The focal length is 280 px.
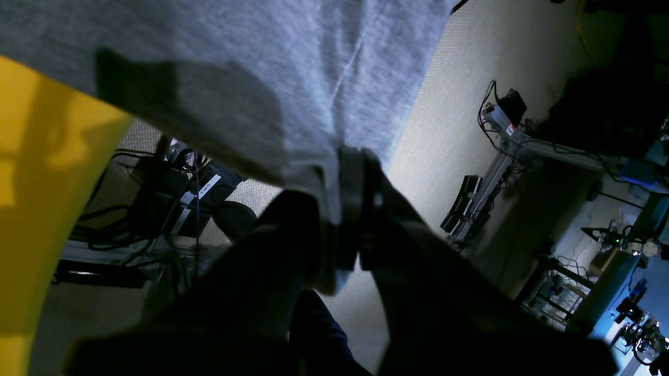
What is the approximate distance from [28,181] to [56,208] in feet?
0.058

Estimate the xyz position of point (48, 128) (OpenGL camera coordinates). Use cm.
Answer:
(-13.0, 2.8, -12.4)

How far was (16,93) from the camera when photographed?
0.112 metres

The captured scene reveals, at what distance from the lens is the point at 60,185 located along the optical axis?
137 mm

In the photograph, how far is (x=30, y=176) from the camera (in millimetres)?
128

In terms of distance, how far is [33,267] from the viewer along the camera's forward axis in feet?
0.476

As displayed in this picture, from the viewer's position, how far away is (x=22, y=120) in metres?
0.118

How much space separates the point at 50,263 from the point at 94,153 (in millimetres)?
70

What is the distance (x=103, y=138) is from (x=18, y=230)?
0.059m

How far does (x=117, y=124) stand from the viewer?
0.465 ft

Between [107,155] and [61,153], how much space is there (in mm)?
18

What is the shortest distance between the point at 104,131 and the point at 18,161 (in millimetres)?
35

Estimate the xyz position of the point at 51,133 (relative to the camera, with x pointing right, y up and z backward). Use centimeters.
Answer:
(-13.0, 2.6, -12.6)

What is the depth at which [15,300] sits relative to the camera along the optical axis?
0.146 metres

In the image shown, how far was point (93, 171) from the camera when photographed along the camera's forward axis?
0.476 feet

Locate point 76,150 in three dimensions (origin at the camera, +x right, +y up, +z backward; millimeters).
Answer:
(-127, 20, -135)

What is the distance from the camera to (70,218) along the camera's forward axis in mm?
149
